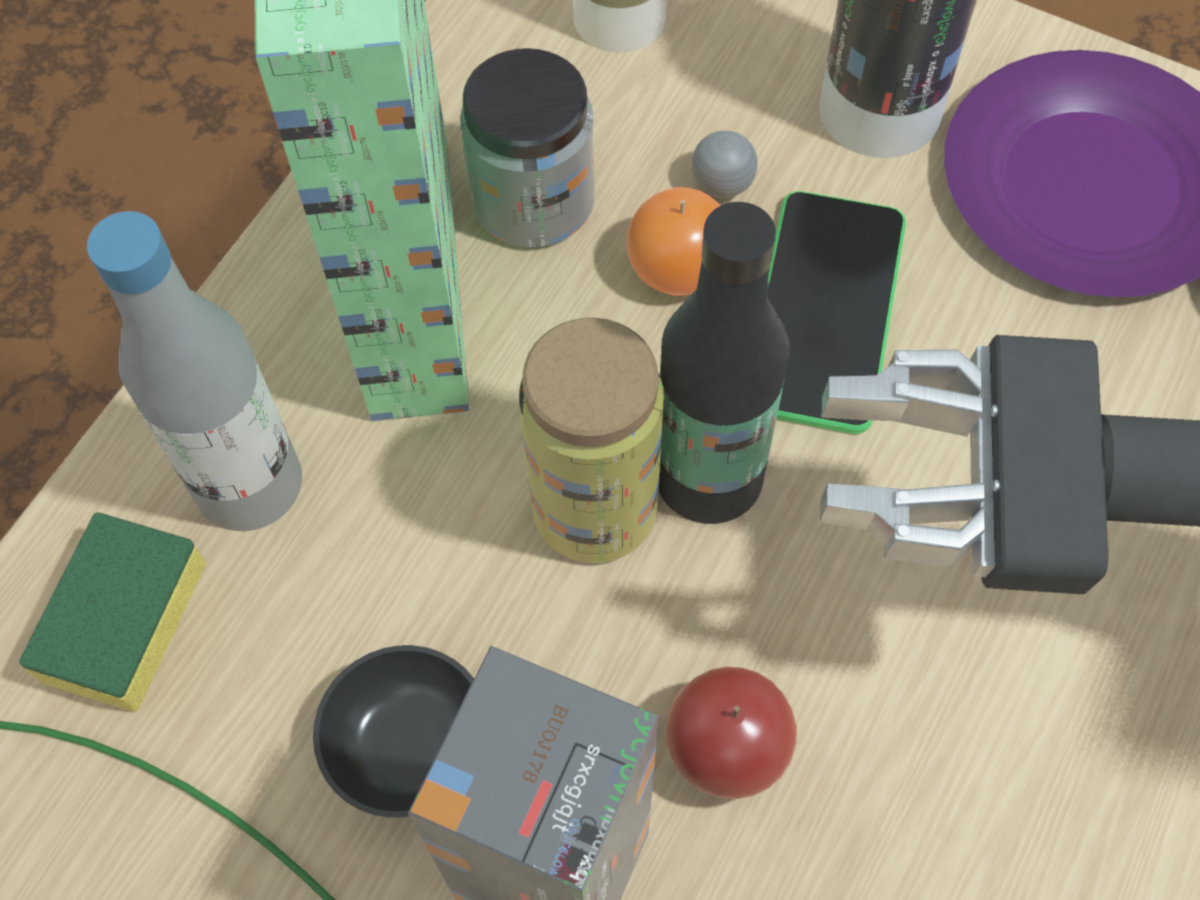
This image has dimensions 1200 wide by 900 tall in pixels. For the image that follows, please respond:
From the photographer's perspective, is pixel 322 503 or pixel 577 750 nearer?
pixel 577 750

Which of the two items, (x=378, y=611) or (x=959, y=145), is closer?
(x=378, y=611)

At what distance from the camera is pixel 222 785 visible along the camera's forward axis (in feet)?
2.457

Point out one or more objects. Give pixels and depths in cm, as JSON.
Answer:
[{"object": "plate", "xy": [1082, 171], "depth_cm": 90.7}]

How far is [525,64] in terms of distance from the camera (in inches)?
32.59

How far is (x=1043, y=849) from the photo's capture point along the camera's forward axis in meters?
0.730

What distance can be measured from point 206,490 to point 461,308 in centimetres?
19.2

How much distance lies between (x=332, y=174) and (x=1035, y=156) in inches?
18.56

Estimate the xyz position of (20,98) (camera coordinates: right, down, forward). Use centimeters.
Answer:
(-72.4, -43.9, 187.0)

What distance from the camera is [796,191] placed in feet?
2.948

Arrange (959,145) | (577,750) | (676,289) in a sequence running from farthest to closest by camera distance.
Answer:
(959,145), (676,289), (577,750)

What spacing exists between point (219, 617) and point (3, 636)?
0.113m

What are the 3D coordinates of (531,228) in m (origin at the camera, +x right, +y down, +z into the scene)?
(-0.040, -0.128, 0.868)

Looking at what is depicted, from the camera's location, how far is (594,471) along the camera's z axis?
694 mm

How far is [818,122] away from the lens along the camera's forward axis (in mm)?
931

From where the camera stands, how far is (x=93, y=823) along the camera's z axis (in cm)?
74.1

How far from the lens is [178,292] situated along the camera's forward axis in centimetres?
64.6

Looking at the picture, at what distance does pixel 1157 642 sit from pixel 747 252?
0.335m
